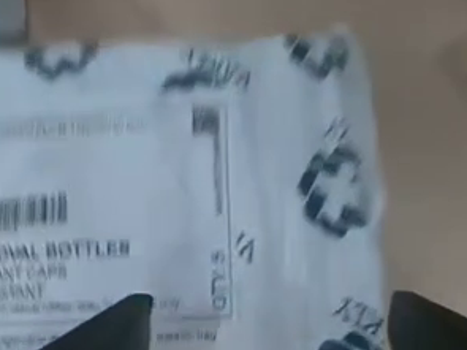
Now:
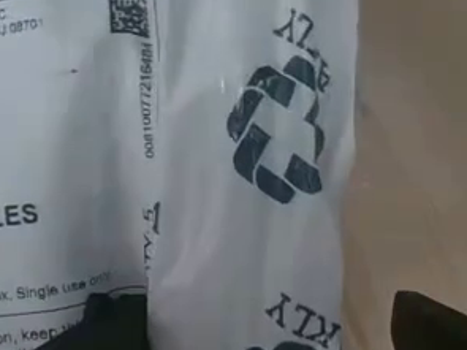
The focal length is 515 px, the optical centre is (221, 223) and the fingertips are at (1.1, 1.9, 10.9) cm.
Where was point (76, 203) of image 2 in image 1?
[159, 242]
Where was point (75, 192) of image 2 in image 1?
[158, 234]
